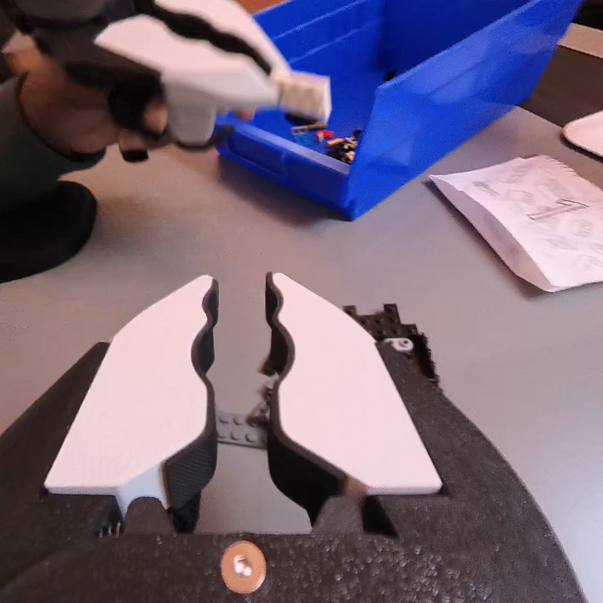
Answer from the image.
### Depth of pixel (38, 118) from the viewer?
approx. 24.4 cm

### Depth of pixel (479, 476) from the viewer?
approx. 7.0 cm

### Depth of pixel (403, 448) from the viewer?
approx. 7.3 cm

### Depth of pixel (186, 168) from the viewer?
approx. 38.0 cm

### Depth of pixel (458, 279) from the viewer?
approx. 26.5 cm

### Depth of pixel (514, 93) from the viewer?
approx. 38.3 cm

